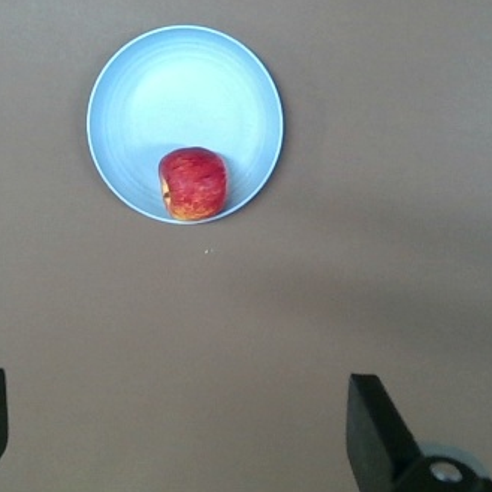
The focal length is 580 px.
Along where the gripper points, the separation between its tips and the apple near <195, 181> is 385 mm.
